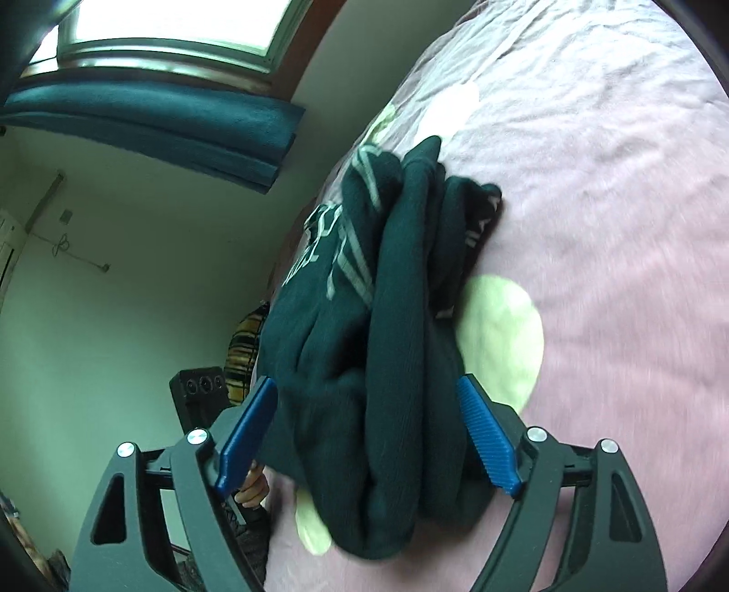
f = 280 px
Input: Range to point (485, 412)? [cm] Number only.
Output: 8.7
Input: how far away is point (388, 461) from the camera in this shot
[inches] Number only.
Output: 4.1
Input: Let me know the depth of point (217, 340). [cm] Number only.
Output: 110.4
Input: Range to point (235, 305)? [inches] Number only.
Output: 47.6
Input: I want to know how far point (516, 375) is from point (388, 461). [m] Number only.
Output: 0.077
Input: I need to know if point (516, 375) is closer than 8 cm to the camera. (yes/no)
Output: no
